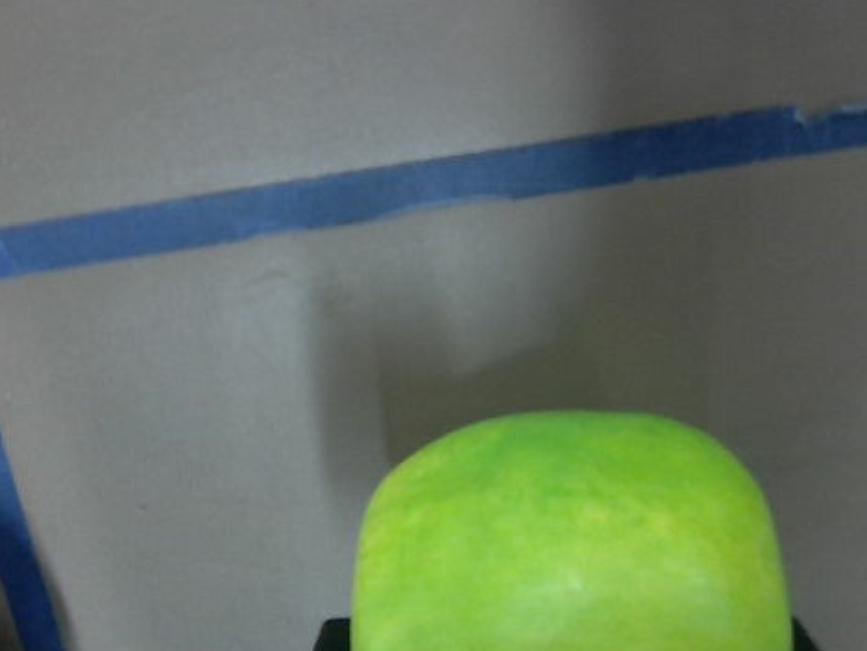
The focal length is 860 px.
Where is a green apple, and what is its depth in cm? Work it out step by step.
Position in the image: (570, 613)
Endpoints: (354, 600), (786, 600)
Apparent size = 786 - 354 = 432 px
True size ~ 7.1 cm
Distance from the camera = focal length * true size / apparent size = 860 * 7.1 / 432 = 14.1 cm
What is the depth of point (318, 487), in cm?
18.4
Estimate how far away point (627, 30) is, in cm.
15.9
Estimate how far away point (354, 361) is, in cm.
17.7
